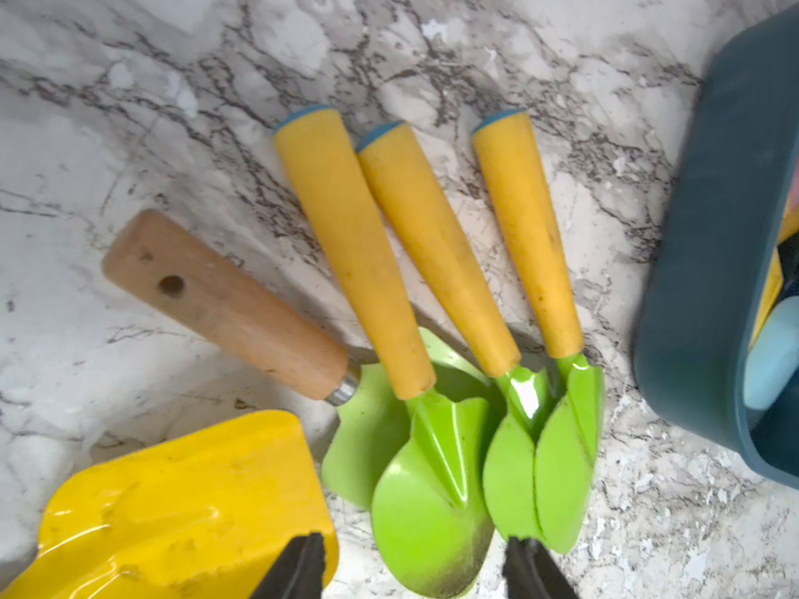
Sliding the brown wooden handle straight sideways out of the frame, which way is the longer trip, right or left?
Right.
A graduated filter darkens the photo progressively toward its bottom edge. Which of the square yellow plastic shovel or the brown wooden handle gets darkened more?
The square yellow plastic shovel.
